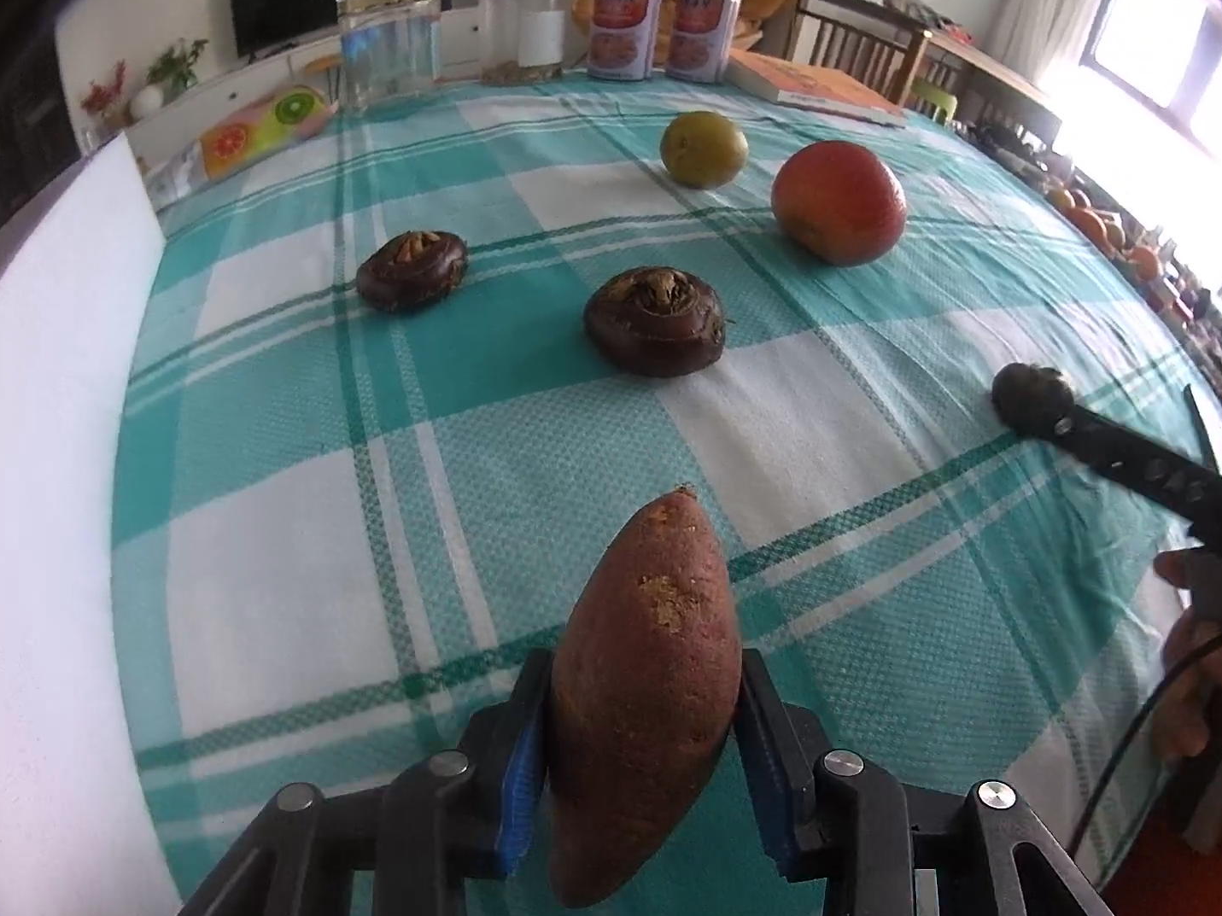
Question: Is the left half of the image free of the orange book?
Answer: Yes.

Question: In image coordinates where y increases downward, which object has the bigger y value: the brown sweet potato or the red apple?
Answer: The brown sweet potato.

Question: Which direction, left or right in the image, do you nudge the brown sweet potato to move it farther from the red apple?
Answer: Left.

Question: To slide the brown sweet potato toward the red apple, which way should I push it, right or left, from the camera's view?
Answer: Right.

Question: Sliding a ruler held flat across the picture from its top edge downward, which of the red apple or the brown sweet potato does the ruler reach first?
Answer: The red apple.

